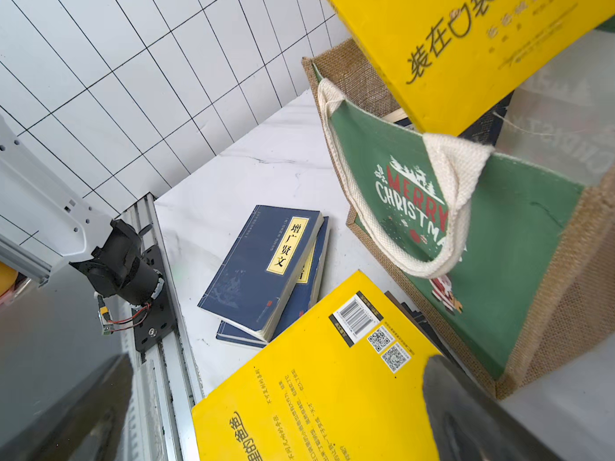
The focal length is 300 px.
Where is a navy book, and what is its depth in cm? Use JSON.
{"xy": [251, 286], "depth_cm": 41.2}
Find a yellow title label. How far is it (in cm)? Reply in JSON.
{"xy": [286, 248], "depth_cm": 43.0}
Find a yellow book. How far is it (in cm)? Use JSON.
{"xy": [460, 12], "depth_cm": 17.1}
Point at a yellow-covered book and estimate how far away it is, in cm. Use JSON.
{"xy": [321, 403], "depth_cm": 24.1}
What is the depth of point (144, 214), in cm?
71.5
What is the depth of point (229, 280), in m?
0.439
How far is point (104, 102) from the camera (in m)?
0.628
